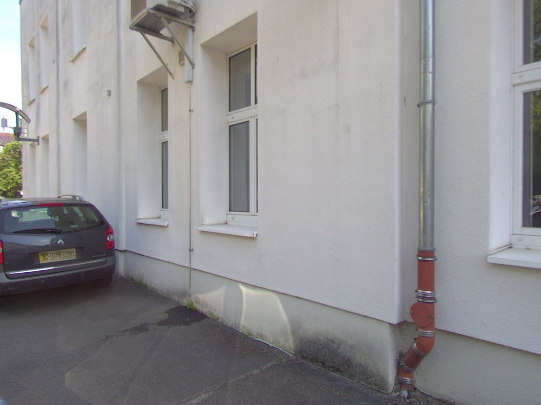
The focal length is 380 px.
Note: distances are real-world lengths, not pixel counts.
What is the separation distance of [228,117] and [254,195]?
1.14m

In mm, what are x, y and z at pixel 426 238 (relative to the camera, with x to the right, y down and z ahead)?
(1115, 251, 2676)

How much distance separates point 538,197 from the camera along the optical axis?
260cm

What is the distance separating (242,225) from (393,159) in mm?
2424

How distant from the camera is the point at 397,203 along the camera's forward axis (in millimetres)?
2705

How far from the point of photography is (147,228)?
589cm

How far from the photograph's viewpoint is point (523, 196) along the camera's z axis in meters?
2.54

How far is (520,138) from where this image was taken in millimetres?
2521

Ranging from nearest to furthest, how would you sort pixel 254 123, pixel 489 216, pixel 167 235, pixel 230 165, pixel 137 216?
pixel 489 216
pixel 254 123
pixel 230 165
pixel 167 235
pixel 137 216

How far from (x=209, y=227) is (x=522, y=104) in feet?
10.8

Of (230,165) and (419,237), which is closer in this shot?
(419,237)

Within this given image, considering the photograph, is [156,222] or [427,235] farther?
[156,222]

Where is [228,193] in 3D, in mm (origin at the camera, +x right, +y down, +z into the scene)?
(-549, -118, 4927)

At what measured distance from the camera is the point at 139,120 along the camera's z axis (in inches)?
246

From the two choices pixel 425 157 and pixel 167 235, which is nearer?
pixel 425 157

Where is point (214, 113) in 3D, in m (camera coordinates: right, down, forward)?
(-0.72, -1.12, 4.85)

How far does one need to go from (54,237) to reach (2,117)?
11555 mm

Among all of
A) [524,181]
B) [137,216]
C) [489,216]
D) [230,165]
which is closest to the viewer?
[489,216]

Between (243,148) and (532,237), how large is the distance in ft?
11.8

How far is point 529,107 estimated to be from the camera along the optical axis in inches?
99.1

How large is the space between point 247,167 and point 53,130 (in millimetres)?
8110

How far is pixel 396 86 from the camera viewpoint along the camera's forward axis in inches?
106

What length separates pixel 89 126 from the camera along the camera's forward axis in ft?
26.9
